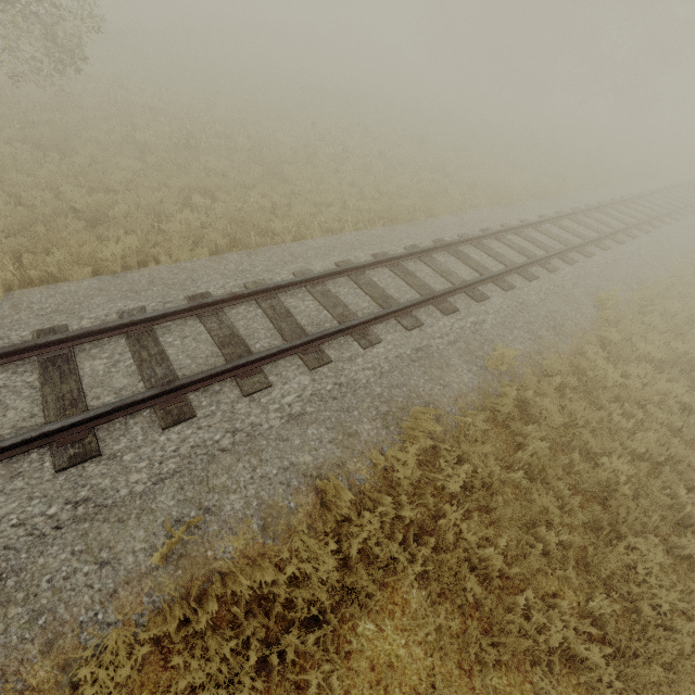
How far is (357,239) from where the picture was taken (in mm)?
9219

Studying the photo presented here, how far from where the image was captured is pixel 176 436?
4355 millimetres

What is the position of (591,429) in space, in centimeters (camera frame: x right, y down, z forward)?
(434, 146, 618)

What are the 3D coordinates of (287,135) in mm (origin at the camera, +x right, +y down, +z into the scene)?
(-2684, -9455, 15477)

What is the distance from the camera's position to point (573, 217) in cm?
1273

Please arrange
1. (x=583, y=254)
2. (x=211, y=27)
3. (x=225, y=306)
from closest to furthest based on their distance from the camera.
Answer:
(x=225, y=306), (x=583, y=254), (x=211, y=27)

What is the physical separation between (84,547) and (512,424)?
6033mm

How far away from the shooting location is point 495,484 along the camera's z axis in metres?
4.98

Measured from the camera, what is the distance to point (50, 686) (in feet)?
9.82

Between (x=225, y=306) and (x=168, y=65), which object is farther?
(x=168, y=65)

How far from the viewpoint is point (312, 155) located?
1343cm

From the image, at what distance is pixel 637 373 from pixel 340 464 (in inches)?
281

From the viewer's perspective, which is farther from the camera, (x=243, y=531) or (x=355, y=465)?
(x=355, y=465)

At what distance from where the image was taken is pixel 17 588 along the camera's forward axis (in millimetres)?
3211

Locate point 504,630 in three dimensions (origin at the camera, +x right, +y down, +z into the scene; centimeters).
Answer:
(183, 330, 405)

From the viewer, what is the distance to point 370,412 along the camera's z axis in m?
5.29

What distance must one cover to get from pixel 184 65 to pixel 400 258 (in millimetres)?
24602

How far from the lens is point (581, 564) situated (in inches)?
186

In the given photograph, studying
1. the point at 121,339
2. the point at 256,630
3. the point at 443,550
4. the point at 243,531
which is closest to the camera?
the point at 256,630

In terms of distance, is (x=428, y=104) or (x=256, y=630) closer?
(x=256, y=630)

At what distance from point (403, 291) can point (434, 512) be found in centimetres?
439

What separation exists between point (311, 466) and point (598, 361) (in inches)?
247
